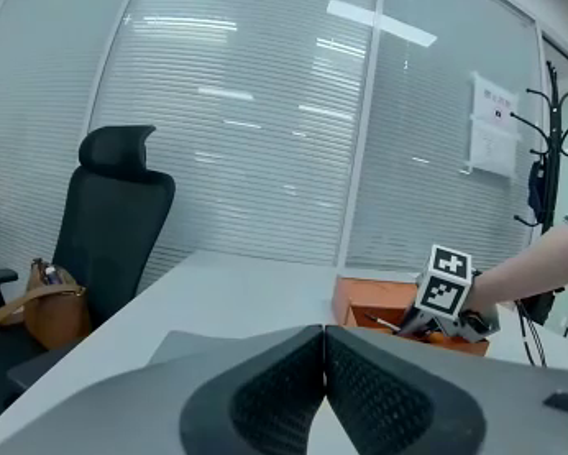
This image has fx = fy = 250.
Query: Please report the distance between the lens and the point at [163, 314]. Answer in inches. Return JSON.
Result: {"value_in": 18.1}
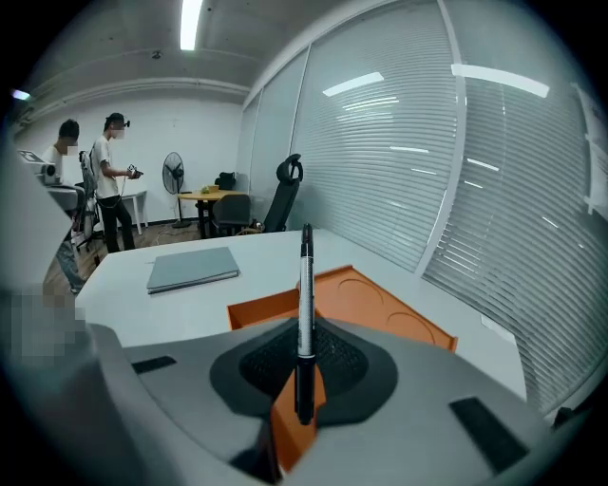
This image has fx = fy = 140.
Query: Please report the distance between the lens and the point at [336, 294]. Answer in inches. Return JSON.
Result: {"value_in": 9.2}
